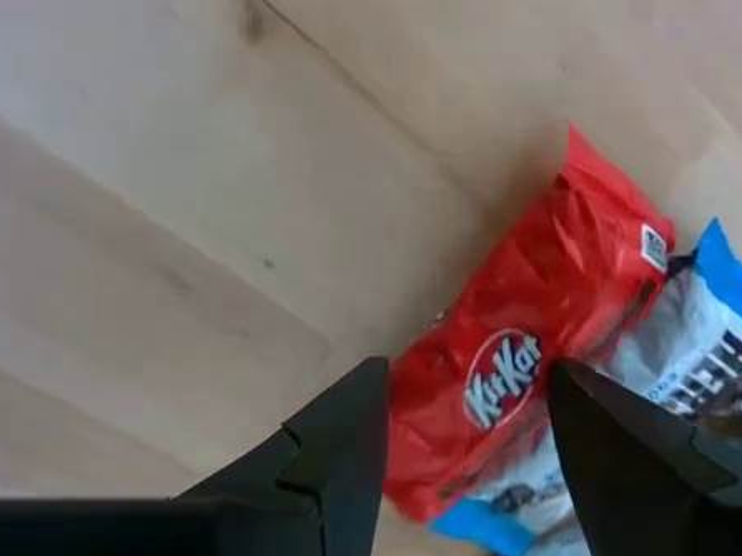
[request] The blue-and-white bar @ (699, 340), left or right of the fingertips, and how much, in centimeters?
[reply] Just about 4.2cm right.
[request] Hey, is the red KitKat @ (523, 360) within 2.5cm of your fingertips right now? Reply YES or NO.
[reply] YES
